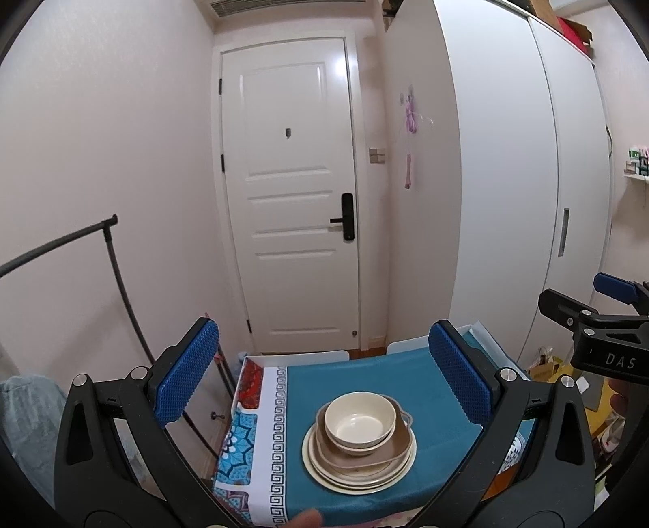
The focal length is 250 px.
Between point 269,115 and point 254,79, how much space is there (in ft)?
0.898

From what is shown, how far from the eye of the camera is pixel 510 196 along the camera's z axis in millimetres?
630

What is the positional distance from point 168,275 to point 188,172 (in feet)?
1.707

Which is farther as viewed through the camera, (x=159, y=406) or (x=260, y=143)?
(x=260, y=143)

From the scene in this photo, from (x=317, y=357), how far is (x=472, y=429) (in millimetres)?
467

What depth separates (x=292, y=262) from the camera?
1.556 m

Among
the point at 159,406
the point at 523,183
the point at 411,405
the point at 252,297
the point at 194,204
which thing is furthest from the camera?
the point at 252,297

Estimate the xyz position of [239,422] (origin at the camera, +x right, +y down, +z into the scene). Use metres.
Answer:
(-0.194, 0.389, 0.456)

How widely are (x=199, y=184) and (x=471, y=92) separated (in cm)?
128.4

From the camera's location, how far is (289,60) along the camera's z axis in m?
1.149

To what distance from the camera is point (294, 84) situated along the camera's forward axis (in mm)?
1210

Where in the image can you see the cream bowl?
(360, 423)

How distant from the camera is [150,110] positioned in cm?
66.6

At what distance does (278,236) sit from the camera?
150.2 centimetres

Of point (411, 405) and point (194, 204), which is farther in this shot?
point (194, 204)

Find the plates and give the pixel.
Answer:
(325, 475)

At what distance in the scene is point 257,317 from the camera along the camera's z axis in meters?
1.668

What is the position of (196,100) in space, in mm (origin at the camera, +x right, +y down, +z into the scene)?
(-691, -848, 1038)

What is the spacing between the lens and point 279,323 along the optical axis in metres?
1.691
